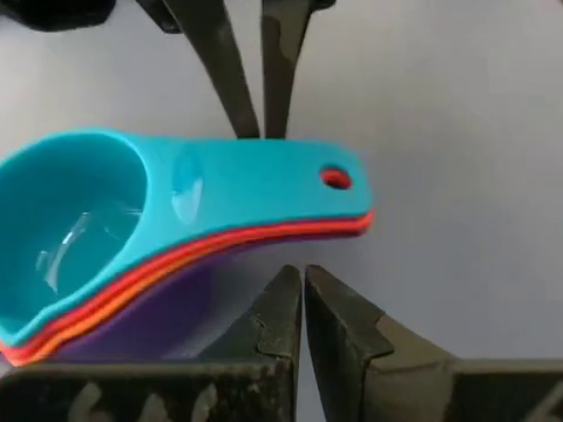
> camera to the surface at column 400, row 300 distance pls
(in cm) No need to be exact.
15
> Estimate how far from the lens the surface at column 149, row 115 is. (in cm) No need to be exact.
23
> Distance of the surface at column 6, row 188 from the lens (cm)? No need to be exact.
13
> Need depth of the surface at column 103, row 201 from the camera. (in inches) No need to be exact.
6
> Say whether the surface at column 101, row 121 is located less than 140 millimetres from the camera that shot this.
no
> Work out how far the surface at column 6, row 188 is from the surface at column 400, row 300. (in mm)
148
